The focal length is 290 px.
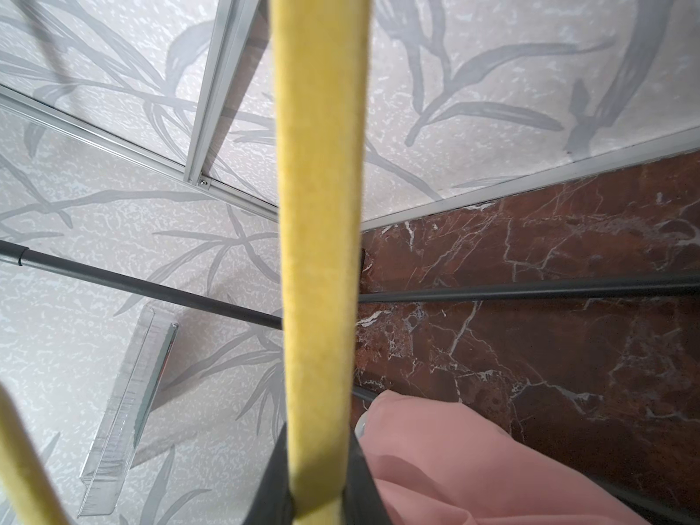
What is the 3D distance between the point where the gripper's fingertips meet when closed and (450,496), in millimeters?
178

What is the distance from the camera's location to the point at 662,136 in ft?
1.092

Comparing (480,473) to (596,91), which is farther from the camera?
(596,91)

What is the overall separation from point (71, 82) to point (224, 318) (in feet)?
1.712

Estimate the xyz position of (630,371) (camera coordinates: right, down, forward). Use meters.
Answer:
(0.240, 0.088, 0.288)

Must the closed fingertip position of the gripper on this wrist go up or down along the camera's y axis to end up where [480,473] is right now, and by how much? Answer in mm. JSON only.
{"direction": "down", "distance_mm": 81}

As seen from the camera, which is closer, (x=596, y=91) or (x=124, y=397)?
(x=596, y=91)

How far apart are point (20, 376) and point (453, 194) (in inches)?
34.58

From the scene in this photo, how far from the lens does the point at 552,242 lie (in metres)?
0.368

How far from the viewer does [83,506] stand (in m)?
0.480

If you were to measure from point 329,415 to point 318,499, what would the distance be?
2.5cm

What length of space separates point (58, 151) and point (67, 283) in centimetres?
25.8

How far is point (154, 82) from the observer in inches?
16.05

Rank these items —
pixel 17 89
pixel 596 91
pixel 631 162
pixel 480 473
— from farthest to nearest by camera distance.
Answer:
1. pixel 17 89
2. pixel 631 162
3. pixel 596 91
4. pixel 480 473

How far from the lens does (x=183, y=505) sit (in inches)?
25.70

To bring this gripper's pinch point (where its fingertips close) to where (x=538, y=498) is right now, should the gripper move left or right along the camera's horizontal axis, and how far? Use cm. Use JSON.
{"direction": "right", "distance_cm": 12.0}

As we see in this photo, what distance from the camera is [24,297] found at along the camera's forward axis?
20.05 inches

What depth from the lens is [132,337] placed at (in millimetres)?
608

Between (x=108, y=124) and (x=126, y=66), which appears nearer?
(x=126, y=66)

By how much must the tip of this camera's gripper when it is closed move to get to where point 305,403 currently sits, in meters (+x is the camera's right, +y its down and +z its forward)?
(0.003, -0.027, -0.040)

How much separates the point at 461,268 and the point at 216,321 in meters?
0.574

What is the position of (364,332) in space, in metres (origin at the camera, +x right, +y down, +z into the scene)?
(0.024, 0.129, 0.591)

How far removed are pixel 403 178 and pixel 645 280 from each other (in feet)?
1.047

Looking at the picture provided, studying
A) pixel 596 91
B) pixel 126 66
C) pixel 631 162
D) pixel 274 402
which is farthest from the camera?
pixel 274 402

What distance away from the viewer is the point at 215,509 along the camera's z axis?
69.2cm

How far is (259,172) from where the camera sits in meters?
0.613

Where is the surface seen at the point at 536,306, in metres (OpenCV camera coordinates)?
(0.207, 0.046, 0.361)
